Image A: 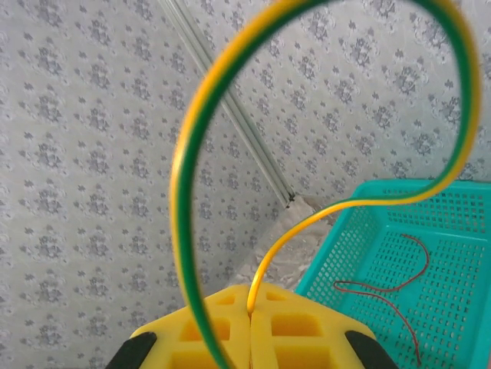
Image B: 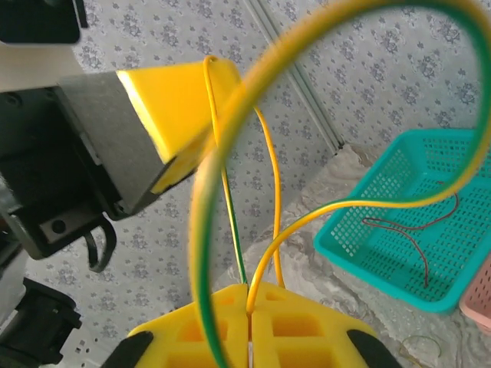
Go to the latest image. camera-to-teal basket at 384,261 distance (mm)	591
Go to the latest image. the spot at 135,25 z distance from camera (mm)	672
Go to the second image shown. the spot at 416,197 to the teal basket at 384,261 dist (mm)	169
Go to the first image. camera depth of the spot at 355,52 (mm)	508
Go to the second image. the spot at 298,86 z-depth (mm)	889
